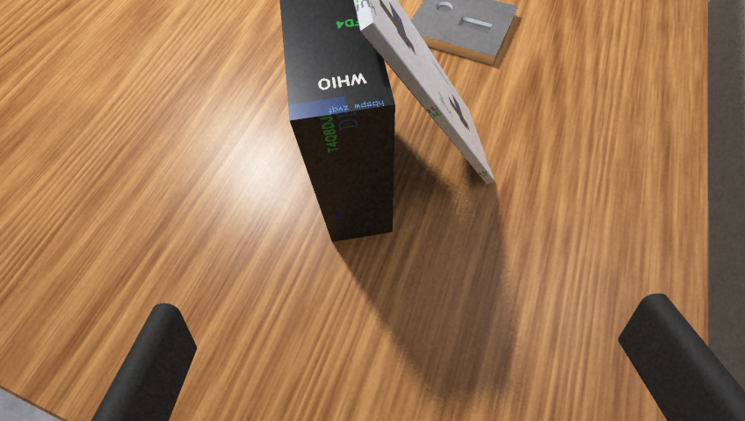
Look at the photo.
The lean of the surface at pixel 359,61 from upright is 90°.
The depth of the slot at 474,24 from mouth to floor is 4 millimetres.
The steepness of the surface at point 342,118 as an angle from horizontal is 90°.
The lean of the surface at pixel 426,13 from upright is 90°.
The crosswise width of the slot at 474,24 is 13 millimetres.
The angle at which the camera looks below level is 63°.
